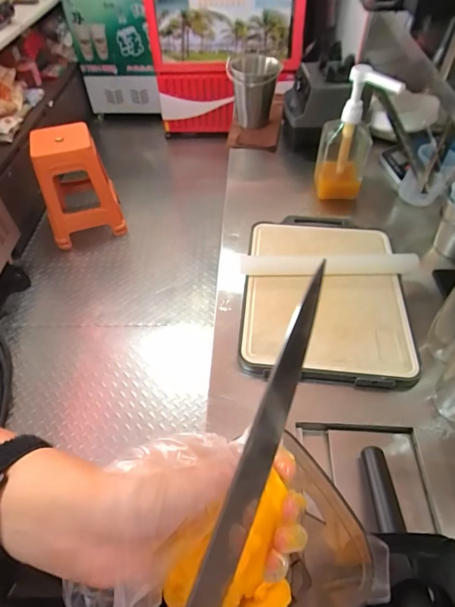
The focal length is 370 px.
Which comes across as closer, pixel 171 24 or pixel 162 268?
pixel 162 268

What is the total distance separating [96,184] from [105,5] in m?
1.27

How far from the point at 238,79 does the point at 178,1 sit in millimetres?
1313

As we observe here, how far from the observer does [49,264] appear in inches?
74.46

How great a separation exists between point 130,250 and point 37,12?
149.8cm

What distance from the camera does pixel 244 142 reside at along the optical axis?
1.09 metres

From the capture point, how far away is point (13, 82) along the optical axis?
2013 millimetres

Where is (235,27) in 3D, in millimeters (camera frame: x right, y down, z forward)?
(46, -1524, 2064)

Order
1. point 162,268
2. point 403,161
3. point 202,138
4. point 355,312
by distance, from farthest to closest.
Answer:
point 202,138, point 162,268, point 403,161, point 355,312

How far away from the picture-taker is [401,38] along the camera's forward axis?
108.8 centimetres

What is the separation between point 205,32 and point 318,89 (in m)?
1.58

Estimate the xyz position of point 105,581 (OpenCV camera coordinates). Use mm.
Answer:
(-63, 142, 191)

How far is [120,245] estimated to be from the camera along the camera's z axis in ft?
6.63

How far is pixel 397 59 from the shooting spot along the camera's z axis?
1.16 meters

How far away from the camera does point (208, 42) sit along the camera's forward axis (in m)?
2.21

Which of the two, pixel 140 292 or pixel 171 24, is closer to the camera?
pixel 140 292

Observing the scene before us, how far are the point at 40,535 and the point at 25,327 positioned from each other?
1.66m

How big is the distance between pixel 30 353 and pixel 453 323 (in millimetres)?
1560

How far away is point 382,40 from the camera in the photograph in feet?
3.58

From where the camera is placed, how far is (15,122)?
1.89 meters

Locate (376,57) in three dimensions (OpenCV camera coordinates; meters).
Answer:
(0.458, -0.758, 1.150)

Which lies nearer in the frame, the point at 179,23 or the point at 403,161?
the point at 403,161

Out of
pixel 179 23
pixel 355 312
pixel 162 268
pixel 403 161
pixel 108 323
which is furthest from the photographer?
pixel 179 23
